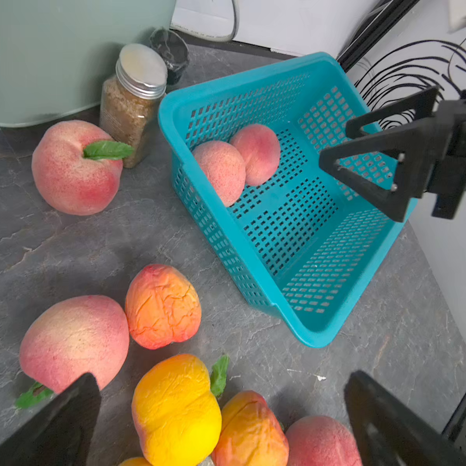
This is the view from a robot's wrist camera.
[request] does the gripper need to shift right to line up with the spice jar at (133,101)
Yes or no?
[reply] no
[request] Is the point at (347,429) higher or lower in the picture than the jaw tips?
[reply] lower
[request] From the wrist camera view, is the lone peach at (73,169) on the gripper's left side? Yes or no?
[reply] yes
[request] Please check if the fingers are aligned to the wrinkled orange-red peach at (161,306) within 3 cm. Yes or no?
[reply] no
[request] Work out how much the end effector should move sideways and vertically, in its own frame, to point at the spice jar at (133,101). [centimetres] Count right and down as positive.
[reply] (-7.9, -8.3)
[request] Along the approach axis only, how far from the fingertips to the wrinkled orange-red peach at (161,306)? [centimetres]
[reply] 11.1
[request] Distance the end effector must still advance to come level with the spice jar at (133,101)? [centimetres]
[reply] 19.7
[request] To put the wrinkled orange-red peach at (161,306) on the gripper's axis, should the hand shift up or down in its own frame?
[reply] down
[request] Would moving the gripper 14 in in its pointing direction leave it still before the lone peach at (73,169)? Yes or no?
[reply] no
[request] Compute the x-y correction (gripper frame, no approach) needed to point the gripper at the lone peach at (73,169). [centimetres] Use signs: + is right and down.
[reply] (-12.3, -3.6)
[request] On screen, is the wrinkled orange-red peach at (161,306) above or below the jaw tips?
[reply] above
